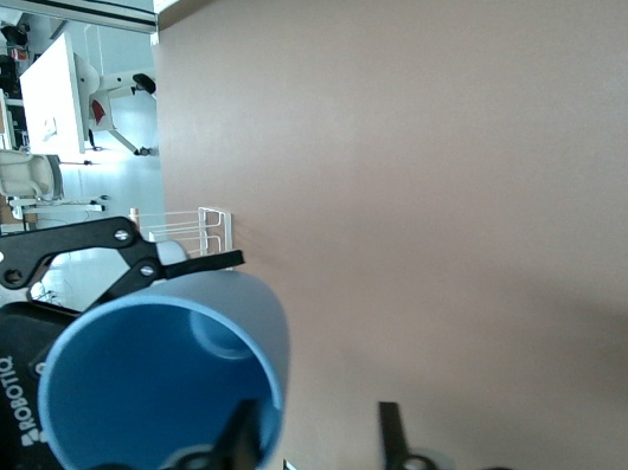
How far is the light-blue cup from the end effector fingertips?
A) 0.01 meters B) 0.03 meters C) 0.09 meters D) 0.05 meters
C) 0.09 meters
